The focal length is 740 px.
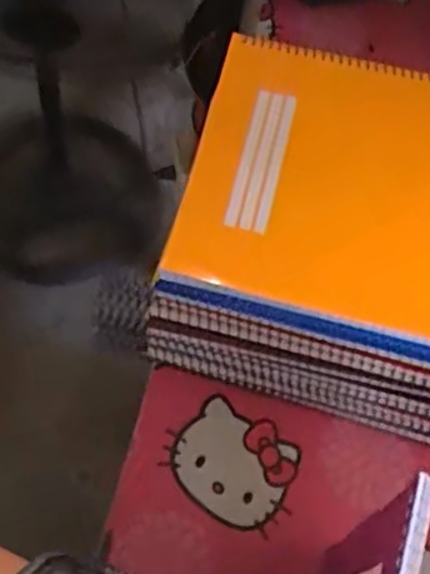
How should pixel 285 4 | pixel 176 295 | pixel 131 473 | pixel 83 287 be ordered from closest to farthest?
pixel 176 295 < pixel 131 473 < pixel 285 4 < pixel 83 287

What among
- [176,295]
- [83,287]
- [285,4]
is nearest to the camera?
[176,295]

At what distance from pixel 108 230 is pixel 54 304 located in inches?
7.07

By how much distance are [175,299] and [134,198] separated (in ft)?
3.09

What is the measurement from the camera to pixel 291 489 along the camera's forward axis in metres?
0.50

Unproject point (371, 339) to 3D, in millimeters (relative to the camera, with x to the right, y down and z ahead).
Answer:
(90, 30, 434)

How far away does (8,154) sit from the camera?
1.62 m

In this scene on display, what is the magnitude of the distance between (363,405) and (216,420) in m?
0.10

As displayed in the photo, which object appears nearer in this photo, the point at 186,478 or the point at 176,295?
the point at 176,295

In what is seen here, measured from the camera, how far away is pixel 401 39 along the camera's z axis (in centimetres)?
75.0

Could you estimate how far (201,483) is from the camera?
0.50 meters

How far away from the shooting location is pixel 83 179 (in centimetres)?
136.6

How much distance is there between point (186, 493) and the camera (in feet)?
1.64

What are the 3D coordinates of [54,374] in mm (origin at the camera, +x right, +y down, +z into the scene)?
(-320, 174, 1480)

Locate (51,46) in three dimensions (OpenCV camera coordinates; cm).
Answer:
(-21.8, -32.0, 96.8)

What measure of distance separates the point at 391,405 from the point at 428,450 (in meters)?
0.06

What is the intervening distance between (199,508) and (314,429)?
0.10 meters

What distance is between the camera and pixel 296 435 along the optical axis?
20.44 inches

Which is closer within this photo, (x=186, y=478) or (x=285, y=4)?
(x=186, y=478)

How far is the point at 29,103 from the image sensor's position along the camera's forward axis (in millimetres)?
1531

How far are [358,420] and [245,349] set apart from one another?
10.4cm

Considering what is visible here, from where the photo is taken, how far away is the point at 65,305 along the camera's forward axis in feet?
4.77
